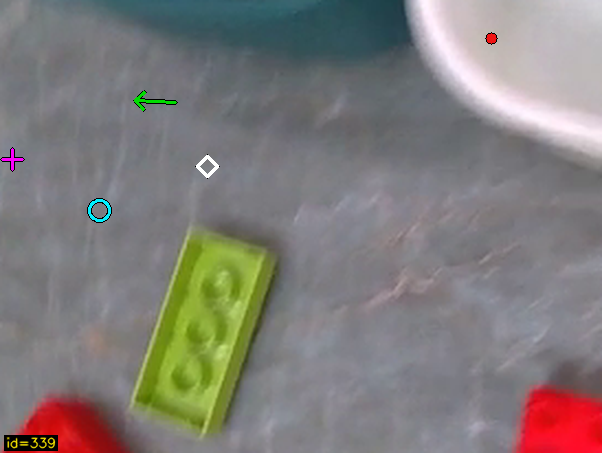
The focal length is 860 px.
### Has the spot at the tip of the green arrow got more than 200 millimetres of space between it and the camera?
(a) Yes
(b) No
(a) Yes

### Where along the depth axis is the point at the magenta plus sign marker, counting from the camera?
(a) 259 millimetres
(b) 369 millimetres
(b) 369 millimetres

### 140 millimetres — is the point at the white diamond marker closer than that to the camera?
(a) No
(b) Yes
(a) No

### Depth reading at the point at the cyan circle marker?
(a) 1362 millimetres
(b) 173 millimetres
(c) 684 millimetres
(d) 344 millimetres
(d) 344 millimetres

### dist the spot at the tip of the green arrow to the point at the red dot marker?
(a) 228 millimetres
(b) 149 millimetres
(b) 149 millimetres

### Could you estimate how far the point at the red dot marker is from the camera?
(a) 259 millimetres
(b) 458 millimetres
(a) 259 millimetres

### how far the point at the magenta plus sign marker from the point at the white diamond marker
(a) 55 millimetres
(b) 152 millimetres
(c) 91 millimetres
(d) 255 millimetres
(c) 91 millimetres

